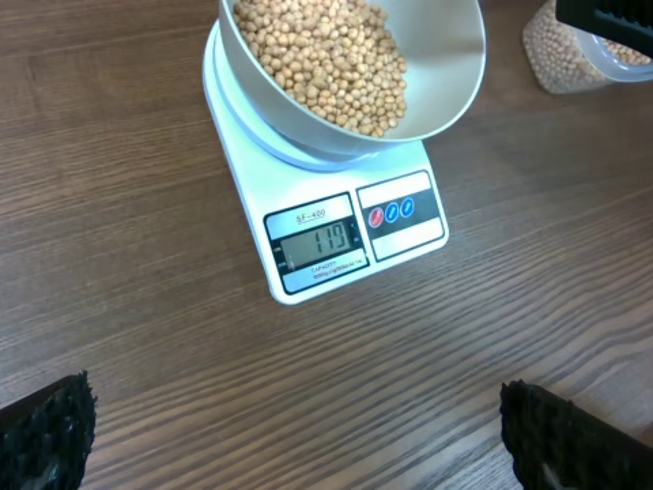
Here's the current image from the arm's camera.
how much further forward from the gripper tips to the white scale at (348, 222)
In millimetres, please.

Approximately 215 millimetres

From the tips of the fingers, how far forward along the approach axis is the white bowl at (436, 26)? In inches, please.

Approximately 10.5 inches

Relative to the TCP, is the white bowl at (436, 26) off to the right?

Yes

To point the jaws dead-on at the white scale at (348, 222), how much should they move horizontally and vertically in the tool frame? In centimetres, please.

Right 2.8 centimetres / down 4.9 centimetres

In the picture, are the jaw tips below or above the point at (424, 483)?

Above

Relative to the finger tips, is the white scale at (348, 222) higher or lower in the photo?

Higher

